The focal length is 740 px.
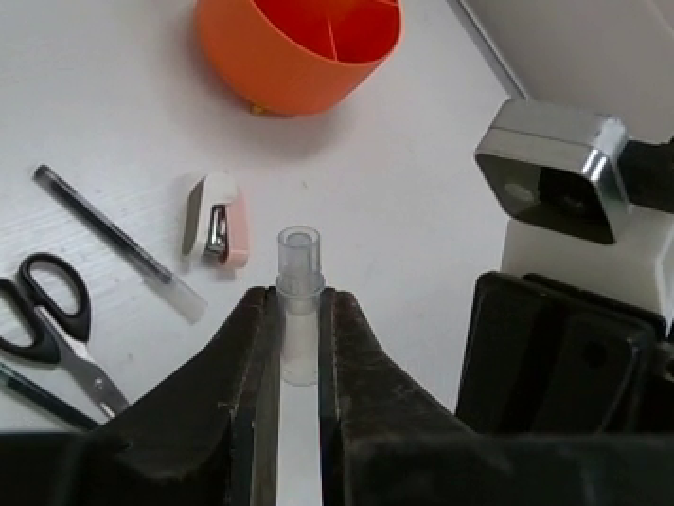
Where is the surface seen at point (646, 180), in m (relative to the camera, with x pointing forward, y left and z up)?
(0.215, -0.090, 0.021)

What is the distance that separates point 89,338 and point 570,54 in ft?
1.986

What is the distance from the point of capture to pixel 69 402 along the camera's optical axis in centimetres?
43.0

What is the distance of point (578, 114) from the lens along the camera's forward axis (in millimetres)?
218

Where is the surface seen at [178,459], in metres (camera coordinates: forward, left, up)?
(0.067, 0.014, -0.018)

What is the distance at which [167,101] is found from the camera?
0.551 m

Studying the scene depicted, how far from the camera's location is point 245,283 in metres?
0.526

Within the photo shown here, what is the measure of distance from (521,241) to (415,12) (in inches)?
22.21

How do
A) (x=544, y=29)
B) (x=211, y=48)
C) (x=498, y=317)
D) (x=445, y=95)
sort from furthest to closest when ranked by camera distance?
(x=544, y=29) > (x=445, y=95) > (x=211, y=48) > (x=498, y=317)

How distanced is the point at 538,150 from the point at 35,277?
337 millimetres

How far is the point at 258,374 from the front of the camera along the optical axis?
99 millimetres

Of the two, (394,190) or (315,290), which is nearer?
(315,290)

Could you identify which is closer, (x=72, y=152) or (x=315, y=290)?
(x=315, y=290)

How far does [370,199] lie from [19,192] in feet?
0.907

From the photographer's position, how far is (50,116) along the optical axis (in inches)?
19.48

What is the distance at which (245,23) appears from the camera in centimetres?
51.6

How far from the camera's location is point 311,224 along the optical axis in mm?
578
